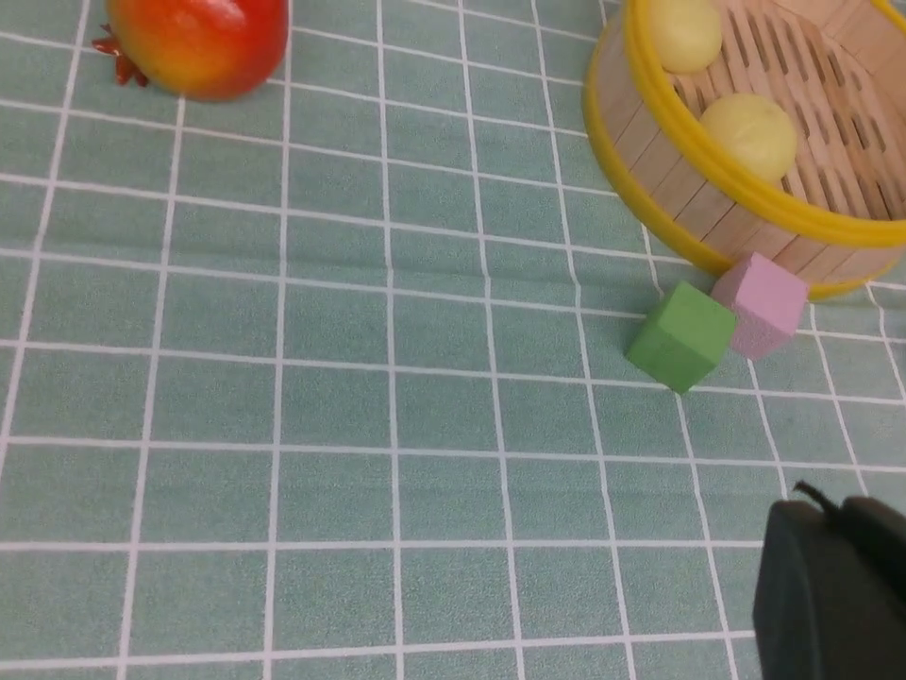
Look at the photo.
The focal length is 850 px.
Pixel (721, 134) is 6.2 centimeters above the table.
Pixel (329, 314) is 0.0 centimeters above the table.
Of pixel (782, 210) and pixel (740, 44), pixel (740, 44) is lower.
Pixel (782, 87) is 3.1 centimeters above the table.
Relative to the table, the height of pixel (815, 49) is 3.5 centimeters.
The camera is 33.5 centimeters above the table.
